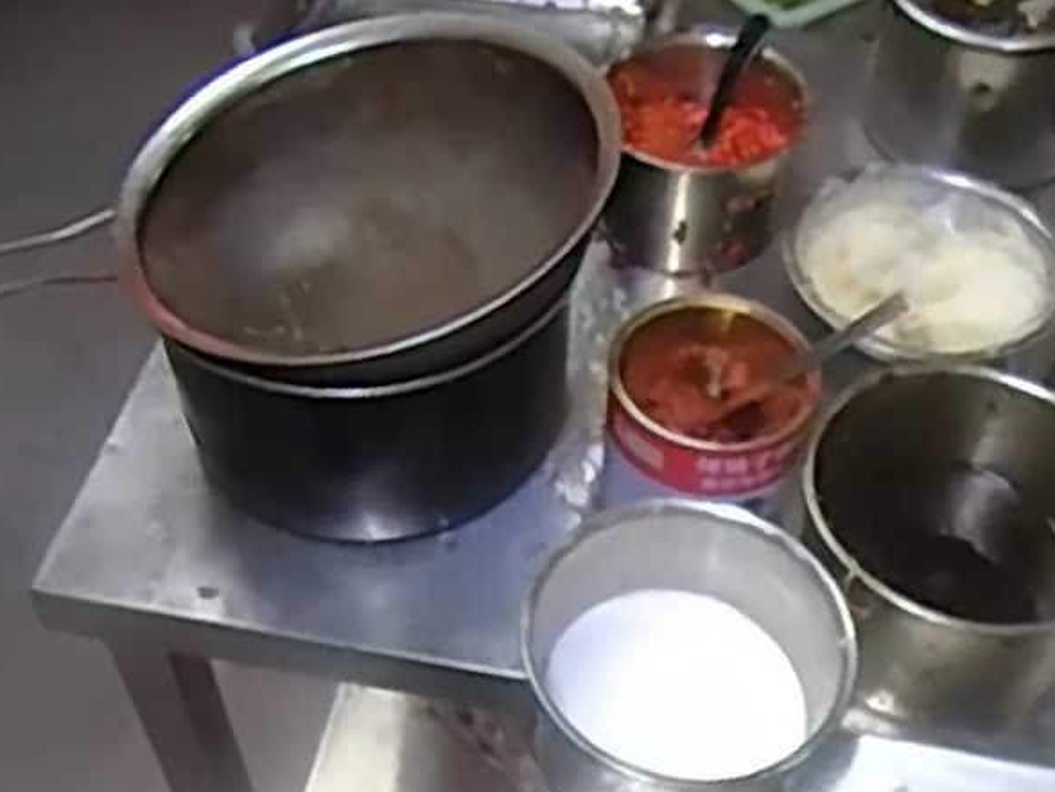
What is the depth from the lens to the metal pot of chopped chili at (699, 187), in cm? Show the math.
Edges: (705, 26), (705, 277)
Actual span parallel to the image plane: about 16.7 cm
Span in pixels = 277 - 26 = 251 px
Focal length: about 1370 px
Distance = focal length * actual span / span in pixels = 1370 * 16.7 / 251 = 91.2 cm
